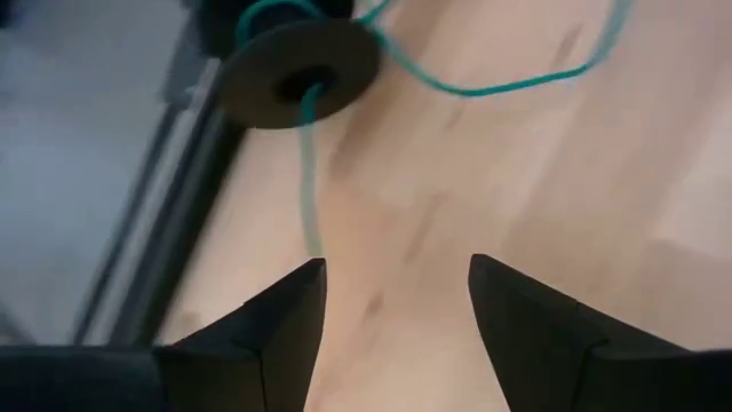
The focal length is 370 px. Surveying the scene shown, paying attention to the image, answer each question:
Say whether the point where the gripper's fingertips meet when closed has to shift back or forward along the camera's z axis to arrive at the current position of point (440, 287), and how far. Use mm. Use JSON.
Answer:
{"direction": "forward", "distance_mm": 46}

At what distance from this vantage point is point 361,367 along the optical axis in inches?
6.50

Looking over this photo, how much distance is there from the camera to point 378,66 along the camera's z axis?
0.158 metres

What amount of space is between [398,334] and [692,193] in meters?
0.121

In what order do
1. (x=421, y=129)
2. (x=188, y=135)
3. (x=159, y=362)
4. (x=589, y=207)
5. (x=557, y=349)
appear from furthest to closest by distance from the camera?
(x=188, y=135) → (x=421, y=129) → (x=589, y=207) → (x=557, y=349) → (x=159, y=362)

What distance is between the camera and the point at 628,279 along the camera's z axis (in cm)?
13.3

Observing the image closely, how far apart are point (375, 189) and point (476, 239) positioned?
0.161ft

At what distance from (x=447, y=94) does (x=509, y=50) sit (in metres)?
0.030

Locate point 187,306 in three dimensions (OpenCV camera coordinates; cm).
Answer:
(-9.9, 5.2, 20.0)

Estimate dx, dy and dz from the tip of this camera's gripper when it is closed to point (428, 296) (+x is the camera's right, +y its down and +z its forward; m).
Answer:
(0.015, 0.018, 0.048)

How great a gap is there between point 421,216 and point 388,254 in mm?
22

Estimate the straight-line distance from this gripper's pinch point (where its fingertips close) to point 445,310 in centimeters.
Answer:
5.5

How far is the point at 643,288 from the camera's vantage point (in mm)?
131

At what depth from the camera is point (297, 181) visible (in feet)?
0.596

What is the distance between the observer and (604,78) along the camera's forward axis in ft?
0.457

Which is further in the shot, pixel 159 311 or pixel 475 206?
pixel 159 311

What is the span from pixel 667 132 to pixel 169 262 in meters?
0.228

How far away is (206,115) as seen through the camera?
0.180 meters

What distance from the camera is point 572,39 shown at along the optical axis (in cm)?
14.4

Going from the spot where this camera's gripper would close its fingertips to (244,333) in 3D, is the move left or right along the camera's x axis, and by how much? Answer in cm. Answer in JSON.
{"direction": "left", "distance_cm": 3.1}

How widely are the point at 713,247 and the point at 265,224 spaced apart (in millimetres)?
180

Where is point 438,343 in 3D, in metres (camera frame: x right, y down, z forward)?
(0.029, 0.056, 0.155)

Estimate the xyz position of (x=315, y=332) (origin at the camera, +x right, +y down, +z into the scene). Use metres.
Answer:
(-0.013, 0.029, 0.089)

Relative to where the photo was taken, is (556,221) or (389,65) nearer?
(556,221)

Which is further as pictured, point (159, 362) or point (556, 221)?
point (556, 221)

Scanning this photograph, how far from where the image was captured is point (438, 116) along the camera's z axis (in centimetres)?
16.0

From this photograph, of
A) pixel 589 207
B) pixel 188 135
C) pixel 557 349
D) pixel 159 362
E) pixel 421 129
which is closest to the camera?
pixel 159 362
